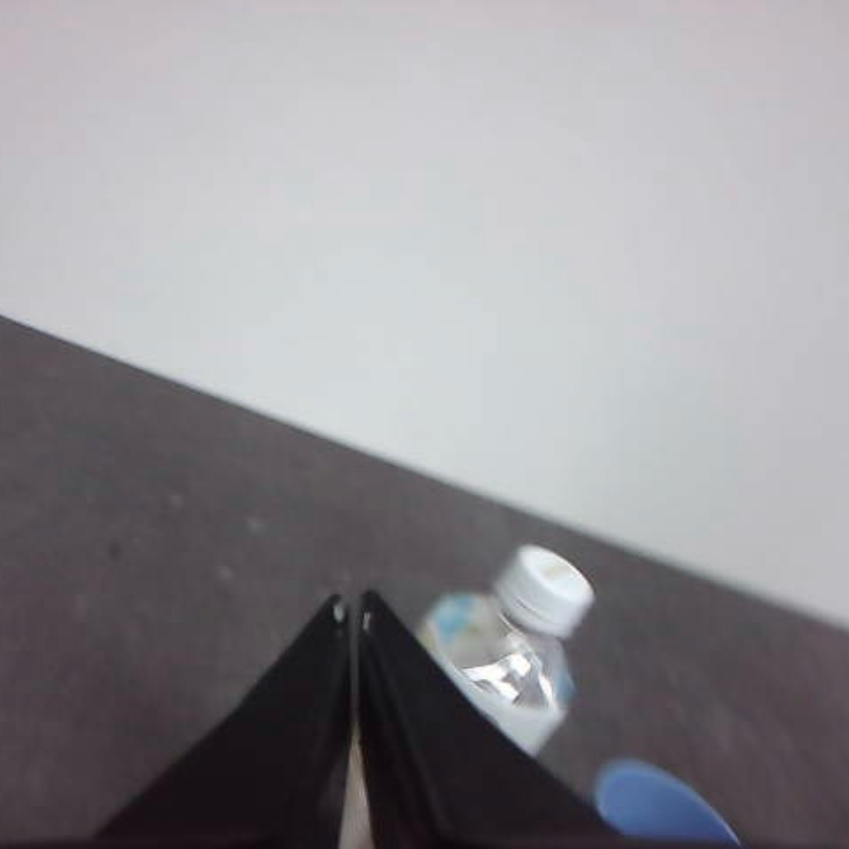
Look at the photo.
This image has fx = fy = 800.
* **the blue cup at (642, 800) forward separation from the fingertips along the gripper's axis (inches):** 7.8
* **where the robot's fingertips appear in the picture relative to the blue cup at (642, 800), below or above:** above
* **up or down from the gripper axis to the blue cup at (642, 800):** down
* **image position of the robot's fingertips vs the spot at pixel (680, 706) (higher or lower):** higher
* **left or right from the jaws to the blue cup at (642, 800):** right
